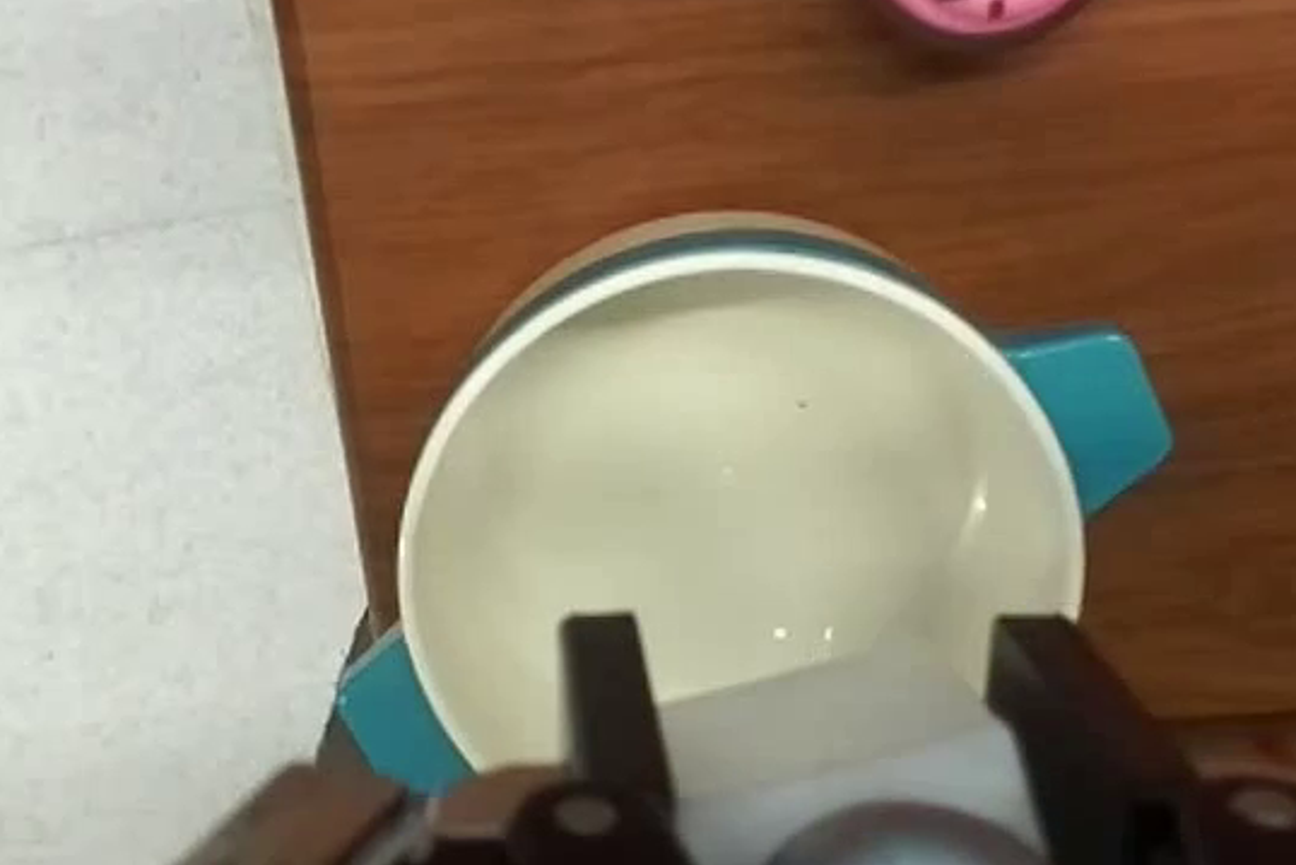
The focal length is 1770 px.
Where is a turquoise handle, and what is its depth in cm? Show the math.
Location: (1075, 362)
Endpoints: (1058, 329), (1136, 481)
Size in the image = √((1136 − 1058)² + (481 − 329)²) = 171 px
Actual size ≈ 3.0 cm
Distance = focal length × actual size / size in the image = 1770 × 3.0 / 171 = 31.1 cm
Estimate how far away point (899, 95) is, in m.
0.346
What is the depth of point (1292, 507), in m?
0.370
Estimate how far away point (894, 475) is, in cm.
32.9
